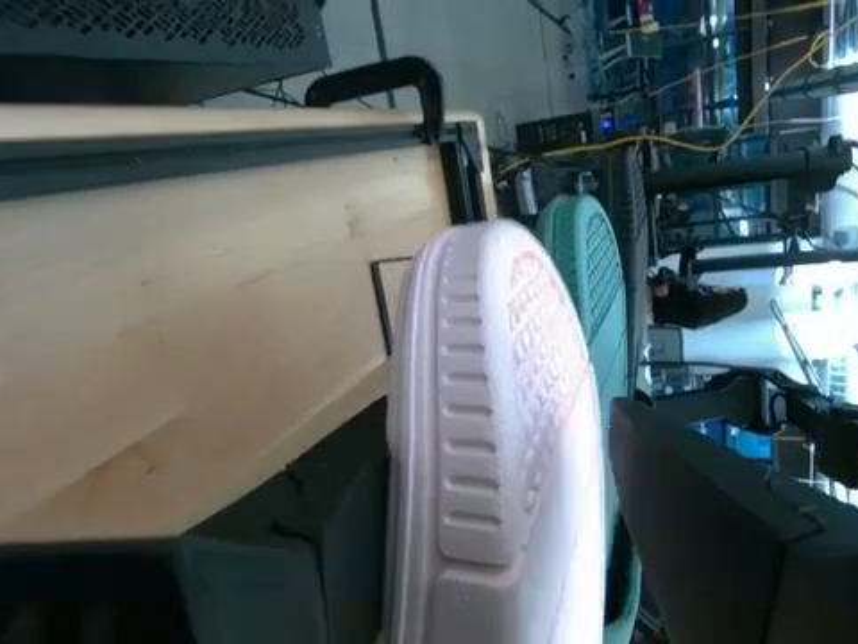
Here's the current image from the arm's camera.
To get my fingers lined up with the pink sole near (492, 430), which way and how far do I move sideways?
I'd say 5 millimeters to the left.
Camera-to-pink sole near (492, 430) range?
I'd say 85 millimeters.
